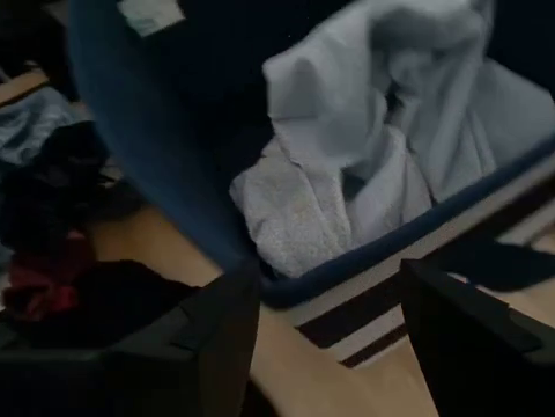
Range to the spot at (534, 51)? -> 26.9 centimeters
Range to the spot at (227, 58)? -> 44.2 centimeters
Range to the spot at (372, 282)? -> 12.3 centimeters
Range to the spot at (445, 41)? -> 25.4 centimeters
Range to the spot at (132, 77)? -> 29.8 centimeters
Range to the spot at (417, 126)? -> 28.8 centimeters
